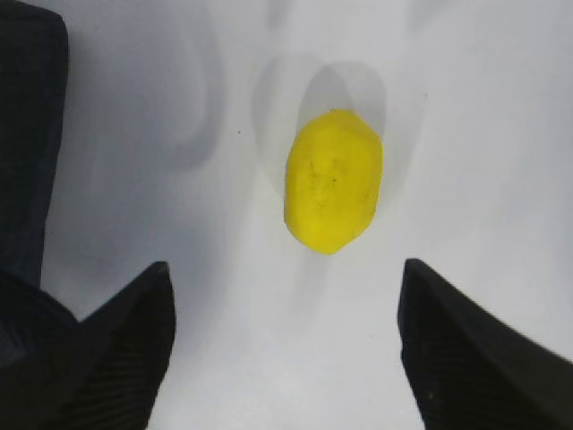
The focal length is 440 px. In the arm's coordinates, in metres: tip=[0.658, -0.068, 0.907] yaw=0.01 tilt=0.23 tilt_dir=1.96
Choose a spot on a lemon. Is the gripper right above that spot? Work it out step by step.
Lemon: pixel (334, 179)
Going straight down, the gripper lands at: (296, 216)
Error right in the image ≈ 0.017 m
Error up in the image ≈ 0.018 m
Image right, in the arm's axes = (cos(yaw), sin(yaw)) = (cos(0.01), sin(0.01)) = (1.000, 0.010)
Image up, in the arm's axes = (-sin(yaw), cos(yaw)) = (-0.010, 1.000)
Move = error right · image right + error up · image up = 0.017 · (1.000, 0.010) + 0.018 · (-0.010, 1.000) = (0.017, 0.018) m
New position = tip + move = (0.658, -0.068) + (0.017, 0.018) = (0.675, -0.050) m
Distance to move = √(0.017² + 0.018²) = 0.025 m
Lined up (within 0.02 m)? 0.025 ≥ 0.02, so no
